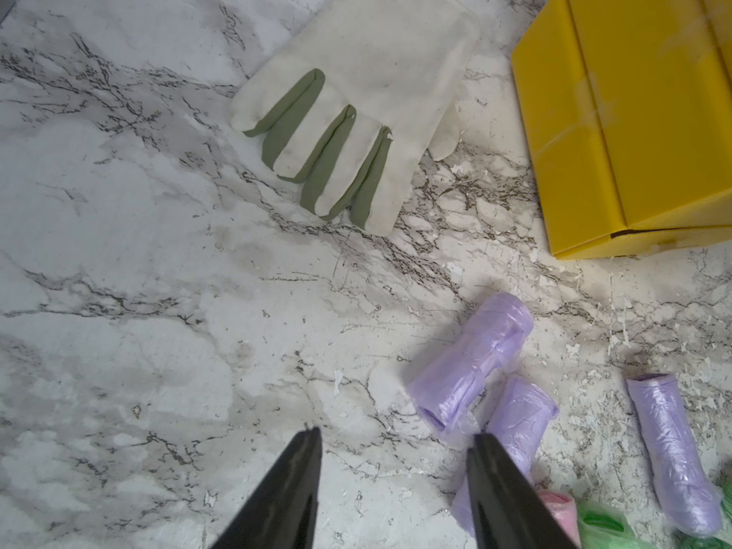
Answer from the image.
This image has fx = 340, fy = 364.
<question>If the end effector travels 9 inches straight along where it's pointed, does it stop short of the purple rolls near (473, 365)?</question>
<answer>No</answer>
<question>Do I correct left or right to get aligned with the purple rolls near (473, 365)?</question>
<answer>Right</answer>
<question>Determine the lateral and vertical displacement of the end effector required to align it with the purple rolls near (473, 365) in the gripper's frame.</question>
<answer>Right by 2.2 inches, down by 2.9 inches</answer>
